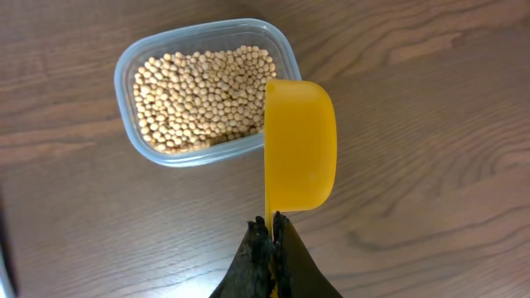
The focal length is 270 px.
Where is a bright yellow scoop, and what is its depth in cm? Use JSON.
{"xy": [301, 127], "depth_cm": 10.3}
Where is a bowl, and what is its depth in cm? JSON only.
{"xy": [216, 36], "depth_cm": 25.0}
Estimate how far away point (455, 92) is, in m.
0.361
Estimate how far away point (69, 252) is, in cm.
26.9
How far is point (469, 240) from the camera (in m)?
0.339
